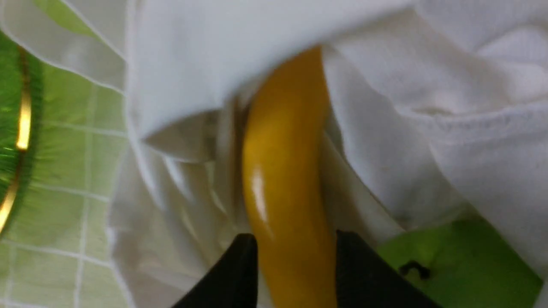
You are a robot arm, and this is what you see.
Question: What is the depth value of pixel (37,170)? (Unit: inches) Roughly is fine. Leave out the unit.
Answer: 10

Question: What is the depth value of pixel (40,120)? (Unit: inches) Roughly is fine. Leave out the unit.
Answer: 10

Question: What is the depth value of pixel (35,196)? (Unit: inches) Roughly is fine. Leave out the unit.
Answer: 10

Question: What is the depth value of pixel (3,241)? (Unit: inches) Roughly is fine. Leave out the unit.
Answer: 10

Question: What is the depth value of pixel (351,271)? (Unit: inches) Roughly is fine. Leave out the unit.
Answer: 4

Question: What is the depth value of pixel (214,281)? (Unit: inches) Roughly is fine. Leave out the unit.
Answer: 3

